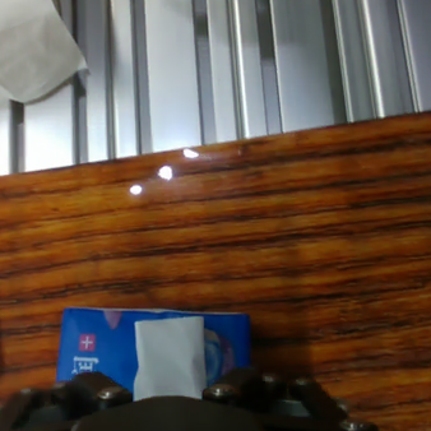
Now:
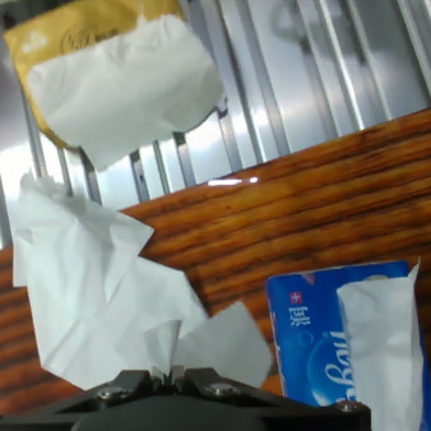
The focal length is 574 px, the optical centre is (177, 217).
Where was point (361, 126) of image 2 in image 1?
[247, 134]
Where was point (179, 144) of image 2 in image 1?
[16, 118]
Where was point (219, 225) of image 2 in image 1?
[39, 229]
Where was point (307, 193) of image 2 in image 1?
[161, 207]
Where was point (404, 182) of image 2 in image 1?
[286, 215]
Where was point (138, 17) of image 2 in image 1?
out of view
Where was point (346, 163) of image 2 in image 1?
[217, 178]
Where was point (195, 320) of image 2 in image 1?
out of view
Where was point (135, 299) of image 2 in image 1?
out of view
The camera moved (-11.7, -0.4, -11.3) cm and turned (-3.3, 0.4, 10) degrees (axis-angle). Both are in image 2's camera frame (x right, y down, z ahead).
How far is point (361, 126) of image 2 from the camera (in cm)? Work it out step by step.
In image 1: (247, 134)
Lens distortion: small
With the camera's turn undone = (247, 134) rotated by (3.3, -0.4, -10) degrees = (225, 89)
Parallax in x = 225 - 361 = -136 px
Pixels from centre = 225 - 177 = 48 px
Depth = (focal length · move right - pixels from centre · move ahead) / parallax = (574 · (-11.7) - 48 · (-11.3)) / (-136) = (-6715.8 - (-542.4)) / (-136) = -6173.4 / (-136) = 45.4 cm
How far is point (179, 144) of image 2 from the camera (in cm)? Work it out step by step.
In image 1: (16, 118)
Lens distortion: small
With the camera's turn undone = (16, 118) rotated by (3.3, -0.4, -10) degrees = (-8, 114)
Parallax in x = -8 - 179 = -187 px
Pixels from centre = -8 - 177 = -185 px
Depth = (focal length · move right - pixels from centre · move ahead) / parallax = (574 · (-11.7) - (-185) · (-11.3)) / (-187) = (-6715.8 - 2090.5) / (-187) = -8806.3 / (-187) = 47.1 cm
